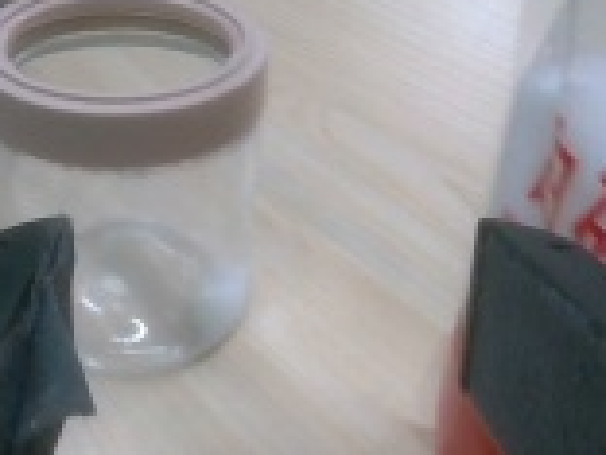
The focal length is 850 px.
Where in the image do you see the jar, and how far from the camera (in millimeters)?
(122, 192), 208 millimeters

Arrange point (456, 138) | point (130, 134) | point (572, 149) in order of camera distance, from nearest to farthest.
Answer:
point (572, 149) < point (130, 134) < point (456, 138)

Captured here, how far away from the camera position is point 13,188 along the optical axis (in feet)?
0.709

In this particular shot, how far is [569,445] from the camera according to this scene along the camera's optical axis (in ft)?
0.273

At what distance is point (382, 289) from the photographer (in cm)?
29.2

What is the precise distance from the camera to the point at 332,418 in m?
0.246

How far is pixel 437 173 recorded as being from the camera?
1.158 feet

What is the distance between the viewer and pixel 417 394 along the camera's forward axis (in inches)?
10.13

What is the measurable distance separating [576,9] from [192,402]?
0.148 meters

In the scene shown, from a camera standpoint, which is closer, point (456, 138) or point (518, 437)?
point (518, 437)

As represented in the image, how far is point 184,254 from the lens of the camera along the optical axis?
0.230m

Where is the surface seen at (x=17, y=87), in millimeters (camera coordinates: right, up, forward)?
(-69, 34, 197)

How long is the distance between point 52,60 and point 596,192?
0.153 metres

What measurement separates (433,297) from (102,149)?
0.138m

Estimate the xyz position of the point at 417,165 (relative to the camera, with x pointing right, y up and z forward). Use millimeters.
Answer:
(46, 26, 355)

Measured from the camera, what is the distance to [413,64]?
16.88 inches

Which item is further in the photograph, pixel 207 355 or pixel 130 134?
pixel 207 355

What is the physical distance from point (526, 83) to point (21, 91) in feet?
0.372
